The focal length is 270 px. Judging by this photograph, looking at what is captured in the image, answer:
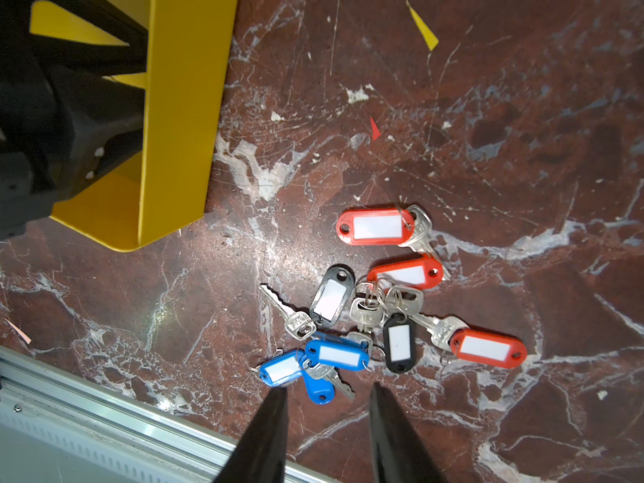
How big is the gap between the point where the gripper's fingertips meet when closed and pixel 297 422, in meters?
0.190

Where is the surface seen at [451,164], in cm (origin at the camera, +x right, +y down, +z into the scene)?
(7.4, -4.2, 15.5)

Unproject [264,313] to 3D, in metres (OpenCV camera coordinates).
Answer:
(-0.046, 0.054, 0.219)

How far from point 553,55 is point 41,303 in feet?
1.449

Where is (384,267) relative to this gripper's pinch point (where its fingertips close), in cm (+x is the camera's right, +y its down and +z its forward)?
(3.9, -3.5, 8.4)

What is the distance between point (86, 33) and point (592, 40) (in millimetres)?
281

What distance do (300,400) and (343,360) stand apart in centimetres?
6.8

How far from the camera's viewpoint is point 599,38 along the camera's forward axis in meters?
0.124

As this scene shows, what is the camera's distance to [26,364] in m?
0.314

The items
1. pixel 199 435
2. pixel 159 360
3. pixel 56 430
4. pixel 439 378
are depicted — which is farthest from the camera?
pixel 56 430

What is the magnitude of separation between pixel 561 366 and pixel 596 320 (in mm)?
37

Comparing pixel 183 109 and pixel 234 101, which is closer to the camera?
pixel 183 109

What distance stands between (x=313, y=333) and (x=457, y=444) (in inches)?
5.85

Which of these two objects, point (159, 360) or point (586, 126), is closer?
point (586, 126)

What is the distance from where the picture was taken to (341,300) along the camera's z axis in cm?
19.7

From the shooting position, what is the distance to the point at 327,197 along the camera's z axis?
0.177m

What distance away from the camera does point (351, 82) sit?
0.501ft

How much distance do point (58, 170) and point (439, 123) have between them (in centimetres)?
17.8

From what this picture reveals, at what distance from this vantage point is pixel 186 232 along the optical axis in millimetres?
210

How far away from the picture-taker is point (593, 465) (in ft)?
0.649

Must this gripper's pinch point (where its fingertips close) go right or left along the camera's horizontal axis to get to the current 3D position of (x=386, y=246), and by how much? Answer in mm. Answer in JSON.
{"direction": "right", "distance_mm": 40}

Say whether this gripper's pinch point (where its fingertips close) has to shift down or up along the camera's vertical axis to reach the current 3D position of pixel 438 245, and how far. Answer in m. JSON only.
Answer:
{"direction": "up", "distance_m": 0.049}

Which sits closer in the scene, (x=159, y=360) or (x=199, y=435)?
(x=159, y=360)

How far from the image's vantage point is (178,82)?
0.429 ft

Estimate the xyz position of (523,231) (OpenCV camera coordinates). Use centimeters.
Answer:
(11.9, -0.6, 15.8)

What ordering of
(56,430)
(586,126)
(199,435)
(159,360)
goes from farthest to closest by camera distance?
1. (56,430)
2. (199,435)
3. (159,360)
4. (586,126)

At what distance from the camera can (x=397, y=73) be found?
0.480ft
